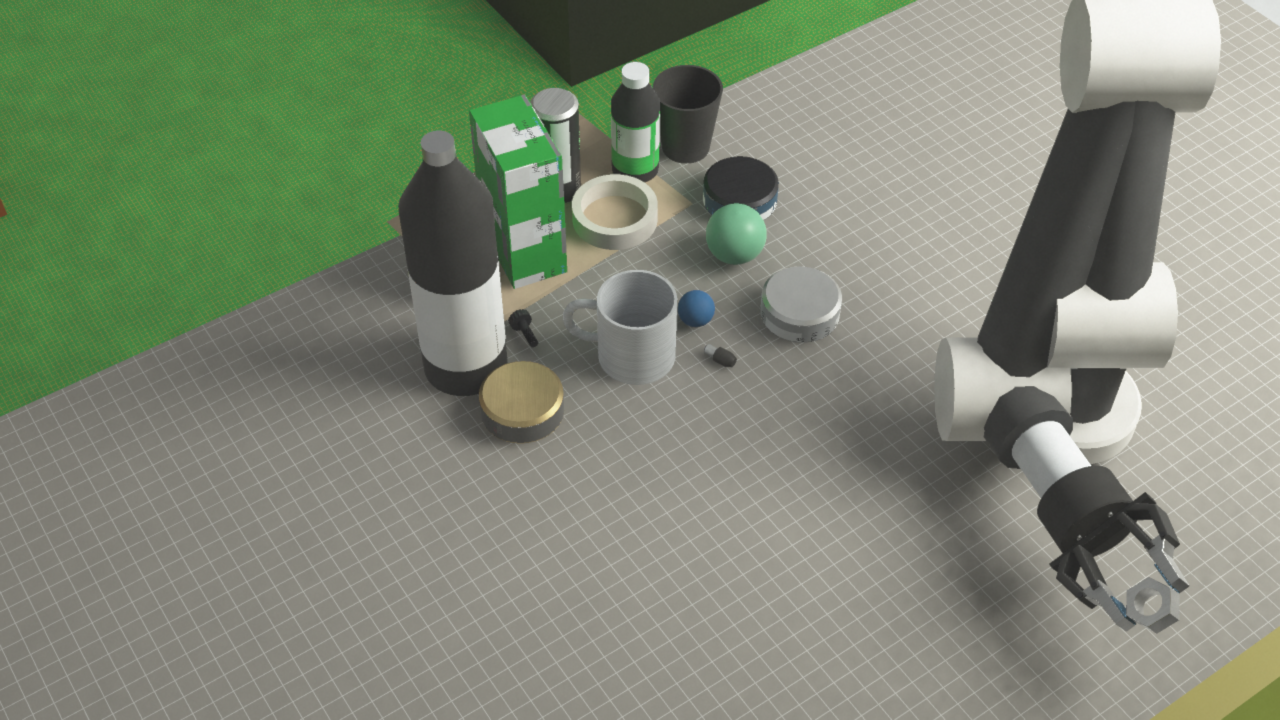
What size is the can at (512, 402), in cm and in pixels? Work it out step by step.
Real size ≈ 8.4 cm
Endpoints: (479, 402), (563, 402)
Size in the image = 563 − 479 = 84 px
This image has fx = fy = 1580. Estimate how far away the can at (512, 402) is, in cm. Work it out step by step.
Depth = focal length × real size / size in the image = 1580 × 8.4 / 84 = 158.0 cm
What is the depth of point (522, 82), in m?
3.09
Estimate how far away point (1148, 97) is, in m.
1.37
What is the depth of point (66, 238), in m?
2.81
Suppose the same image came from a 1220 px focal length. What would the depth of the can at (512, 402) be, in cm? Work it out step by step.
Depth = focal length × real size / size in the image = 1220 × 8.4 / 84 = 122.0 cm
